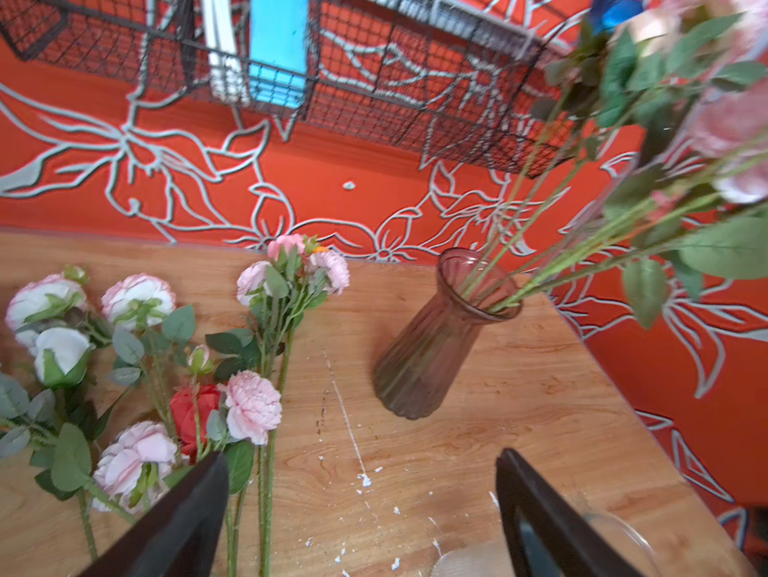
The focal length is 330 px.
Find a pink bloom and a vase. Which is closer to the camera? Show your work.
Pink bloom: at (253, 398), depth ≈ 32.9 cm
Vase: at (418, 366), depth ≈ 39.3 cm
Comparison: 32.9 < 39.3
Answer: pink bloom
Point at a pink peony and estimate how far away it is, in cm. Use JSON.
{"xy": [144, 445], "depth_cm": 29.7}
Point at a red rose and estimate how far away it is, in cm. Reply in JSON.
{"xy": [208, 394], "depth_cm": 33.9}
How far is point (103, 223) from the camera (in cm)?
51.0
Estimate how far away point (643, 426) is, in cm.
58.1
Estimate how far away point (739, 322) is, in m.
0.534
